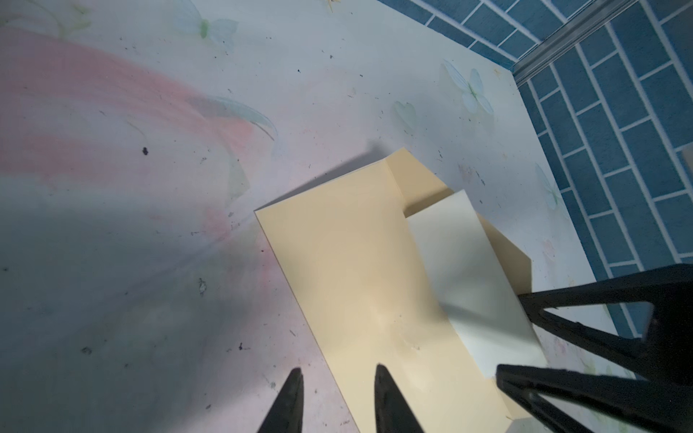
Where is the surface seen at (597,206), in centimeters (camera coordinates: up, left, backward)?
(5.6, -50.6, -47.1)

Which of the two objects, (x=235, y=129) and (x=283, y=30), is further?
(x=283, y=30)

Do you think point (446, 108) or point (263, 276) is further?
point (446, 108)

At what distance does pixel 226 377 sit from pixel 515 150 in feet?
1.61

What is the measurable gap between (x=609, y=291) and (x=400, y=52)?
0.30m

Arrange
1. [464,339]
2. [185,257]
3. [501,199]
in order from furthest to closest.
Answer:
1. [501,199]
2. [464,339]
3. [185,257]

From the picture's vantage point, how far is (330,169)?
193mm

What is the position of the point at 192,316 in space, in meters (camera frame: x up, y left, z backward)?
(-0.037, 0.073, -0.123)

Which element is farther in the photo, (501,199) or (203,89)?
(501,199)

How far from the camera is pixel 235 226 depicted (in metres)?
0.14

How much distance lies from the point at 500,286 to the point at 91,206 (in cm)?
24.2

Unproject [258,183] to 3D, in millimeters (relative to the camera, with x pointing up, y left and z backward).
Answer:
(32, 52, -160)

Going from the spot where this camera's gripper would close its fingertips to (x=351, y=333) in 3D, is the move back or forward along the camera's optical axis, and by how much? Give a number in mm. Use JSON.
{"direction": "forward", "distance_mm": 69}

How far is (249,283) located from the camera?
14.1cm

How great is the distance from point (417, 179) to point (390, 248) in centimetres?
5.5

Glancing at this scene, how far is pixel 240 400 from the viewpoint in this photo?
0.12 metres

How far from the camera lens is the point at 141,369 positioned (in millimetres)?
109

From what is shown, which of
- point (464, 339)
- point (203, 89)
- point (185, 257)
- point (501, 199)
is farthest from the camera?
point (501, 199)

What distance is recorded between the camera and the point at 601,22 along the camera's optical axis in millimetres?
433

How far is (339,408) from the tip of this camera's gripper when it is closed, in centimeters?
7.0

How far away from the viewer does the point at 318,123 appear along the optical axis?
20.0 cm

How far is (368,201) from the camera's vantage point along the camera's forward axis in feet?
0.65

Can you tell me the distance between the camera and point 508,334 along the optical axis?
17.2cm

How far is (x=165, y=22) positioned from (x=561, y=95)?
26.67 inches

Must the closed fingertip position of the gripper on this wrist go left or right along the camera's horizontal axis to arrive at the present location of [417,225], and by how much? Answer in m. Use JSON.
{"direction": "right", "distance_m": 0.065}

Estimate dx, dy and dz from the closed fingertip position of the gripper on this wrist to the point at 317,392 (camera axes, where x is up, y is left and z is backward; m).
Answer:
(-0.035, 0.010, -0.049)

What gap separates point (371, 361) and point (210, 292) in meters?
0.11
